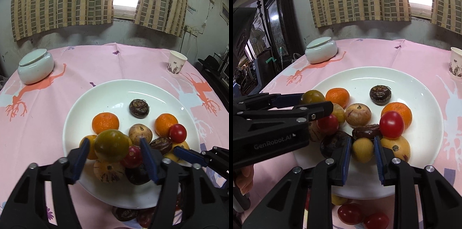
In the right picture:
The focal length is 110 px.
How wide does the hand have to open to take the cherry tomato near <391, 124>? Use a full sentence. Measured across, the cherry tomato near <391, 124> comes to 1.1 inches.
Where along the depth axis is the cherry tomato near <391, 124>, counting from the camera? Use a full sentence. In camera coordinates, the cherry tomato near <391, 124> has a depth of 4.7 inches.
